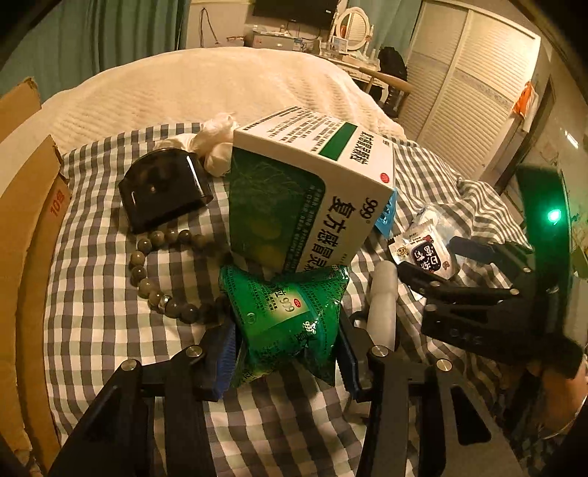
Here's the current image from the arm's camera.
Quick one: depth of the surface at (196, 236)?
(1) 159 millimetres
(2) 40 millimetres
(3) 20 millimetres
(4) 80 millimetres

1

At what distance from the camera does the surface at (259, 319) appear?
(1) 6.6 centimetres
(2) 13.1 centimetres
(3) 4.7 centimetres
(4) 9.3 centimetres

4

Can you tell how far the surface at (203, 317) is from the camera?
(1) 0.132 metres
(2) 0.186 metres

1

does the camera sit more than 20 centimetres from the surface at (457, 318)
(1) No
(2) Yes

1

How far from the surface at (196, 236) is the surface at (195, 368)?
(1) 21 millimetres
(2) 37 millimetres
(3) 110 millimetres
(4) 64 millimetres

3

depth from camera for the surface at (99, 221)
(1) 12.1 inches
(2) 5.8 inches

2

